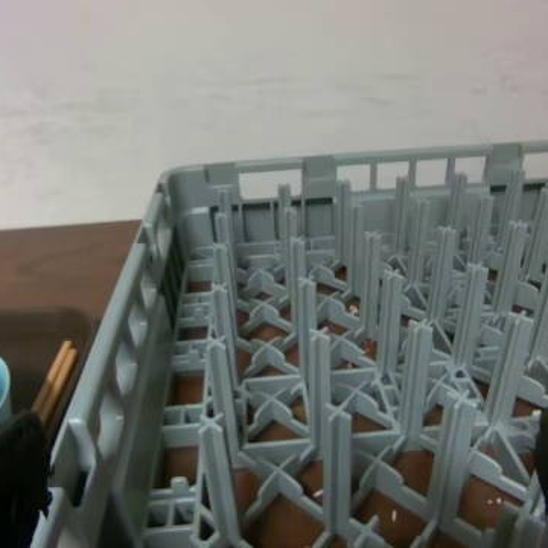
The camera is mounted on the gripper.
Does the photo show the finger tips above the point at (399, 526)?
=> yes
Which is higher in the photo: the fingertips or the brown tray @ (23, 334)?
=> the brown tray @ (23, 334)
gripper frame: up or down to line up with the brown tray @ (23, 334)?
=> down
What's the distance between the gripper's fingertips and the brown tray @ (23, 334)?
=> approximately 0.386 m
